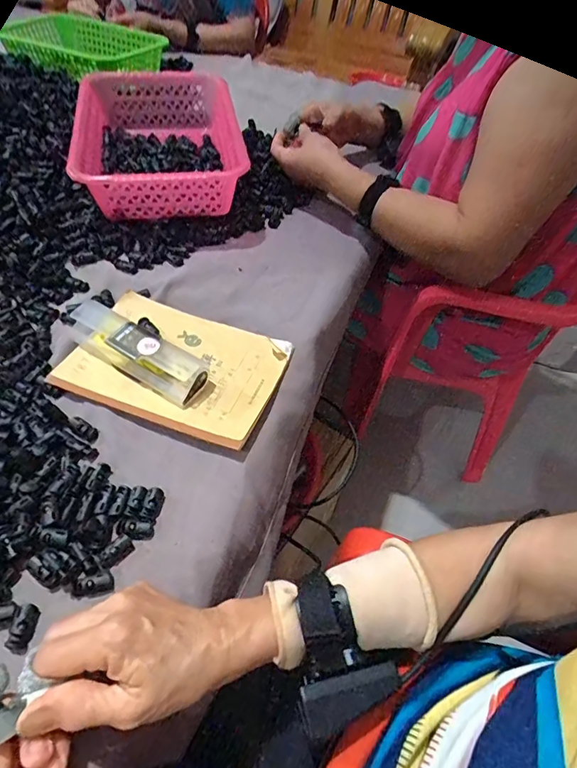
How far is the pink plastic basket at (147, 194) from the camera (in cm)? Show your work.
Endpoints: (66, 160), (249, 159)
True size: about 25.9 cm
Size in the image = sqrt((249 - 66)^2 + (160 - 159)^2) = 183 px
Focal length: about 450 px
Distance from the camera = focal length * true size / size in the image = 450 * 25.9 / 183 = 63.7 cm
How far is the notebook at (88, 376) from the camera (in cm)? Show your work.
Endpoints: (72, 351), (262, 413)
True size: about 20.7 cm
Size in the image = sqrt((262 - 72)^2 + (413 - 351)^2) = 200 px
Distance from the camera = focal length * true size / size in the image = 450 * 20.7 / 200 = 46.6 cm
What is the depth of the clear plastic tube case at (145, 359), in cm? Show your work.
Endpoints: (71, 309), (202, 389)
True size: about 15.3 cm
Size in the image = sqrt((202 - 71)^2 + (389 - 309)^2) = 153 px
Distance from the camera = focal length * true size / size in the image = 450 * 15.3 / 153 = 45.0 cm
